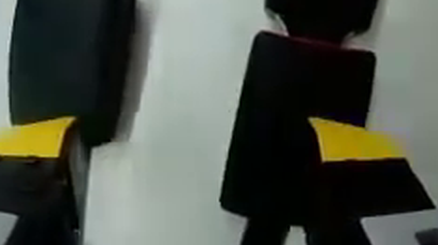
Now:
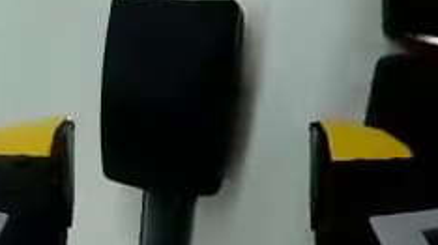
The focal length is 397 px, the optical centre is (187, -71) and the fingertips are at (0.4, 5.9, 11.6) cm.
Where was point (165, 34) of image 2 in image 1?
[63, 5]
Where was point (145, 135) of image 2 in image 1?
[41, 93]
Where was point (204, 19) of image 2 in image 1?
out of view
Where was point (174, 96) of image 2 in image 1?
[65, 57]
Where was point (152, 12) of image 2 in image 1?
out of view
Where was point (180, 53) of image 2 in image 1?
[72, 20]
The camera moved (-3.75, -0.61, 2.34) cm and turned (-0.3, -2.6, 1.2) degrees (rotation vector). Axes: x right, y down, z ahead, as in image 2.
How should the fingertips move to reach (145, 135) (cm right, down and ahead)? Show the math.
Match in image 1: (41, 93)
Lens distortion: too large to triangulate
Depth by eye ≈ 13.0 cm
Right of the camera ≈ -1.6 cm
Down from the camera ≈ 7.5 cm
From the fingertips = (right, down, depth) − fingertips = (-1.6, 7.5, 13.0) − (0.4, 5.9, 11.6) = (-2.0, 1.6, 1.4) cm
Between the fingers? maybe
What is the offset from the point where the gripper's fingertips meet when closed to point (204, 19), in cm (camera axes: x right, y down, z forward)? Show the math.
Match in image 1: out of view, so can't triangulate
Depth by eye ≈ 14.2 cm
Right of the camera = (x − centre x) × depth / focal length = (204 − 187) × 14.2 / 397 = 0.6 cm
Down from the camera = (y − centre y) × depth / focal length = (19 − (-71)) × 14.2 / 397 = 3.2 cm
From the fingertips = (right, down, depth) − fingertips = (0.6, 3.2, 14.2) − (0.4, 5.9, 11.6) = (0.2, -2.7, 2.6) cm
Between the fingers? no
